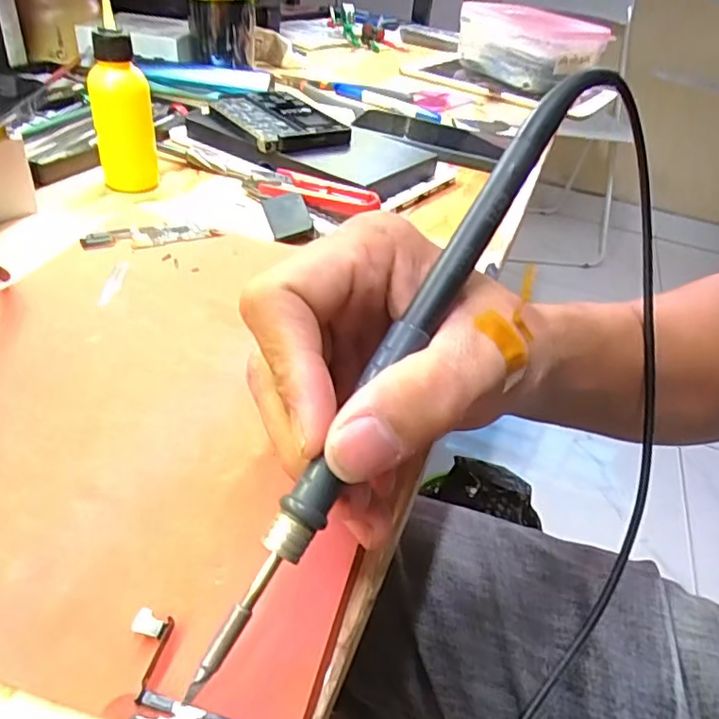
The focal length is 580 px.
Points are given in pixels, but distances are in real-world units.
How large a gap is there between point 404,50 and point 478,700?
800mm

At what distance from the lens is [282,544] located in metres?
0.148

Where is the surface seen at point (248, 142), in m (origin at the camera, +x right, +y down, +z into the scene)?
(-0.080, -0.157, 0.420)

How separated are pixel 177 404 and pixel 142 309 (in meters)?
0.070

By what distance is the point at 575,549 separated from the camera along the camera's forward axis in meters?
0.409

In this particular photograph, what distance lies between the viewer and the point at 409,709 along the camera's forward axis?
1.279 feet

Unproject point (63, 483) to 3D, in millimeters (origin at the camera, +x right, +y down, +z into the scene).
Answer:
(-98, 41, 193)

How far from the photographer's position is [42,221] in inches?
13.85

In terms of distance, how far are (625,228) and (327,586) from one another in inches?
84.14

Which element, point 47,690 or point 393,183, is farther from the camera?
point 393,183

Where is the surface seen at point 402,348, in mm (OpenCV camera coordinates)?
(12, -3, 165)

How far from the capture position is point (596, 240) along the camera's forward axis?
214.1 centimetres

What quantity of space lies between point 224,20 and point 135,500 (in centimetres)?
57.2

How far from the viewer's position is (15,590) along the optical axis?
16.3cm

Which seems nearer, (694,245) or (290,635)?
(290,635)

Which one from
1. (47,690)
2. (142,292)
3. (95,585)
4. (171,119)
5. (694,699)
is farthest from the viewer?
(171,119)

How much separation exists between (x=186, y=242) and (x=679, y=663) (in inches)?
14.67

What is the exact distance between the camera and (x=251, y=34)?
2.044 ft

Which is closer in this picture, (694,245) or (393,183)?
(393,183)

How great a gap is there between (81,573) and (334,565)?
73 mm

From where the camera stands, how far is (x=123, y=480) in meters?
0.197

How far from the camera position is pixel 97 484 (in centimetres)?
19.4

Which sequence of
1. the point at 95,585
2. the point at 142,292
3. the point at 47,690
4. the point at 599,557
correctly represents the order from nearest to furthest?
the point at 47,690
the point at 95,585
the point at 142,292
the point at 599,557
